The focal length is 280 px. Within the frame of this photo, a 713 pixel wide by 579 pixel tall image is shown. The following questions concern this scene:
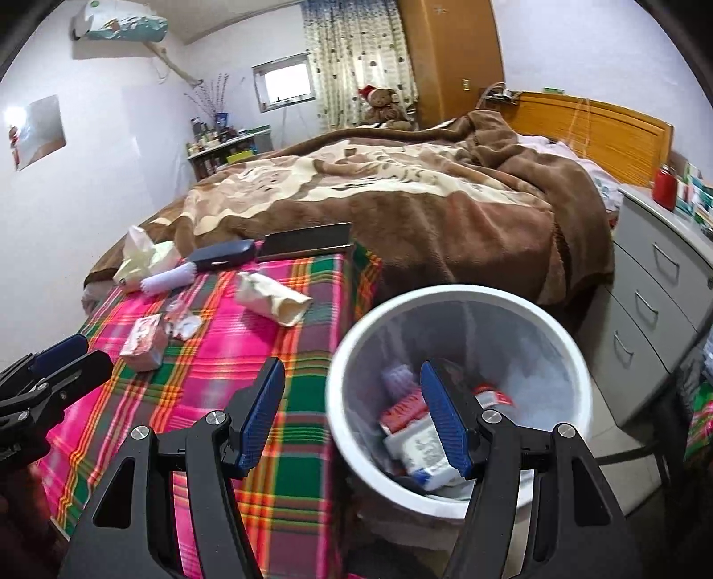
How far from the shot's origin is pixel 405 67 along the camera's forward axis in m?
1.784

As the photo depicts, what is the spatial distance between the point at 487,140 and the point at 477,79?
898 mm

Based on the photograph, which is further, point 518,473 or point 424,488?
point 424,488

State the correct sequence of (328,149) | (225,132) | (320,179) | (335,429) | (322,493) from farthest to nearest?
(225,132) → (328,149) → (320,179) → (335,429) → (322,493)

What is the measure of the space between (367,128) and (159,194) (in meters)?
1.630

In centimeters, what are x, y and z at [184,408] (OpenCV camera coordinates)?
(-16.6, 11.4, 22.4)

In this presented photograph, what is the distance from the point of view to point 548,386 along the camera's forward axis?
0.214 m

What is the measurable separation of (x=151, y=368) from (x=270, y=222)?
0.431m

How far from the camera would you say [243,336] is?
295mm

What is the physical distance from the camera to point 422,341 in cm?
32.1

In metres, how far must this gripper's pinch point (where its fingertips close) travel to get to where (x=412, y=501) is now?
0.103

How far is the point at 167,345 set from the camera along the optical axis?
29.9cm

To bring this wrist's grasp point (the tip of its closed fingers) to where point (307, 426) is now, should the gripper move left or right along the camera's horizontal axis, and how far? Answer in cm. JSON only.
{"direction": "left", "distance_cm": 3.4}

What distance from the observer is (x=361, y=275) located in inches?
17.97

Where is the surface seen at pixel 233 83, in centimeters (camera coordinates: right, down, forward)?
(-113.3, -208.4, 191.6)

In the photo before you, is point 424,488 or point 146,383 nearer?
point 424,488

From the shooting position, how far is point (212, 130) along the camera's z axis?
7.027 ft

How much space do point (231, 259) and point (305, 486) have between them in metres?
0.360

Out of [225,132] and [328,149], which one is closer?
[328,149]

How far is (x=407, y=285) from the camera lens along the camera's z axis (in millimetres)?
595

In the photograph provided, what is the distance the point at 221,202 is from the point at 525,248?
1.015m

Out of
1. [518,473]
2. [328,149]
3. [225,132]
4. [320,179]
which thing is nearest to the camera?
[518,473]

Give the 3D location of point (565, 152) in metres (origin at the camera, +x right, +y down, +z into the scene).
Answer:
(0.907, -0.602, 0.764)

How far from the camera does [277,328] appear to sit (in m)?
0.297

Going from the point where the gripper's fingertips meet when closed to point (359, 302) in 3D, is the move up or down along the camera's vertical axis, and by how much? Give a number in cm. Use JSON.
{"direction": "up", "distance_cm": 2.7}

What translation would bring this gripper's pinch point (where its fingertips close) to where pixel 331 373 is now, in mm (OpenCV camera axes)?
(-17, 31, 102)

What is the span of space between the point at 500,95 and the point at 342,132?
105.4 centimetres
